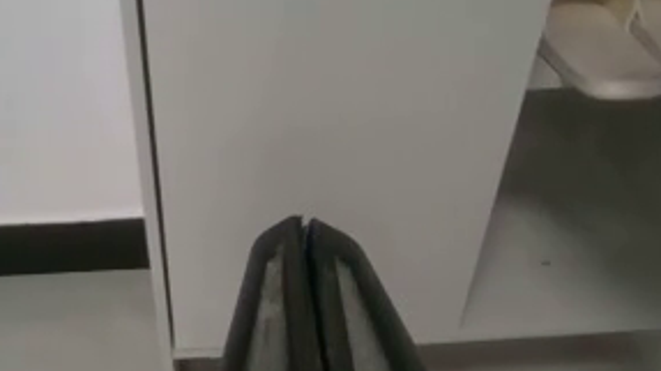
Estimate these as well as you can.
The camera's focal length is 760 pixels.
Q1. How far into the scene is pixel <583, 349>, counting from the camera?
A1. Close to 78.9 centimeters.

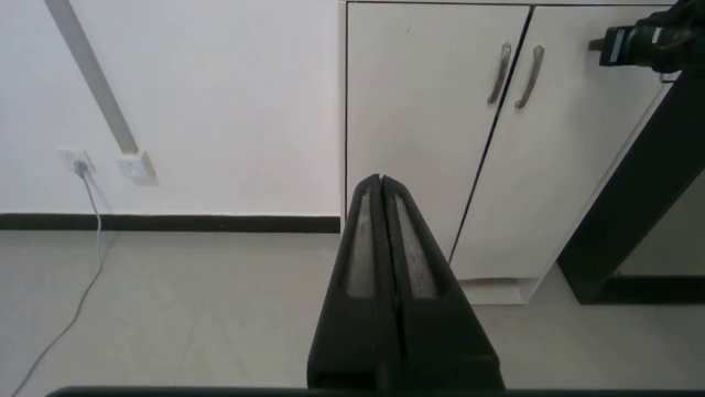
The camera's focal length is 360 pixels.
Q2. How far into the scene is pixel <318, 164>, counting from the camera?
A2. Close to 96.8 centimeters.

